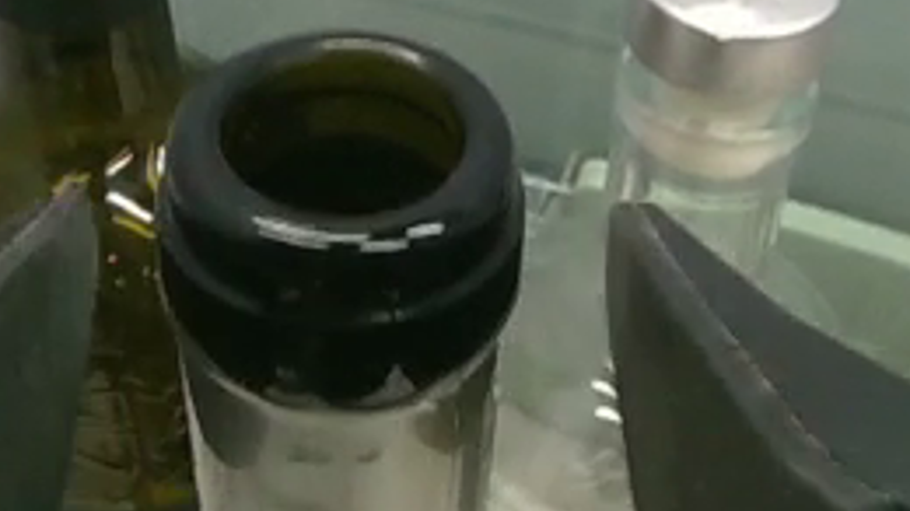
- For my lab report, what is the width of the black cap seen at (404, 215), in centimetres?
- approx. 2.7 cm
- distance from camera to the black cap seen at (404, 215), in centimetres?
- approx. 9.7 cm
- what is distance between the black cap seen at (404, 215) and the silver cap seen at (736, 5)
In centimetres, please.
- approx. 13.0 cm
